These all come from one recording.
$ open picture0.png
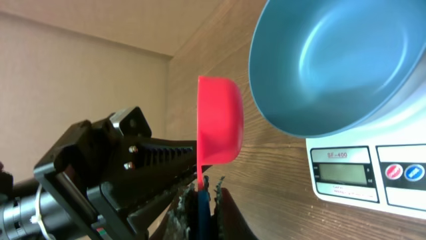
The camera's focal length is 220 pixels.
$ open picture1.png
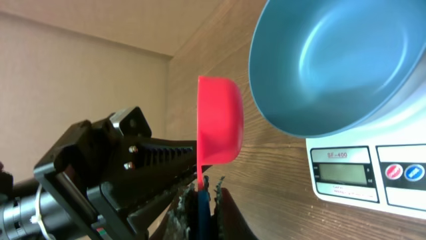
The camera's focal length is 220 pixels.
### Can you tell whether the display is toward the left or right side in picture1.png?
right

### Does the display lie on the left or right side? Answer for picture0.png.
right

